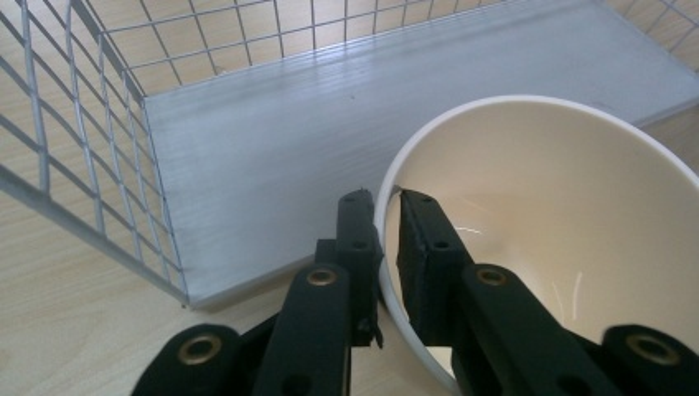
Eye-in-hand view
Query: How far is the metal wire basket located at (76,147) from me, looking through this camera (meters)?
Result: Roughly 0.240 metres from the viewpoint.
